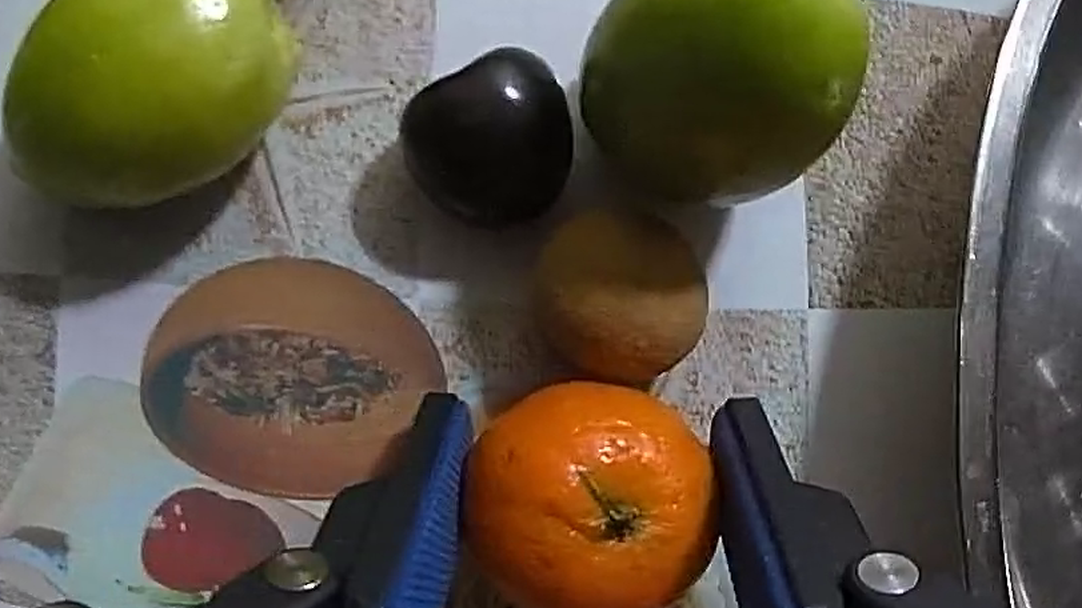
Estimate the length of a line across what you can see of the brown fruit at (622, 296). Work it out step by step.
Actual size ≈ 2.6 cm
Edge pixels: (533, 282), (707, 310)
Apparent size = √((707 − 533)² + (310 − 282)²) = 176 px
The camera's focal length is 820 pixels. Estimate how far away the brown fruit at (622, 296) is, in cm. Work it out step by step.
Distance from the camera = focal length × actual size / apparent size = 820 × 2.6 / 176 = 12.1 cm
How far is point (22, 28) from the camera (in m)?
0.133
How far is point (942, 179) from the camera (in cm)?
14.7
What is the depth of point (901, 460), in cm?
13.6
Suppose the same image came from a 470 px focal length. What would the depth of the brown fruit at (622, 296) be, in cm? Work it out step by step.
Distance from the camera = focal length × actual size / apparent size = 470 × 2.6 / 176 = 6.9 cm
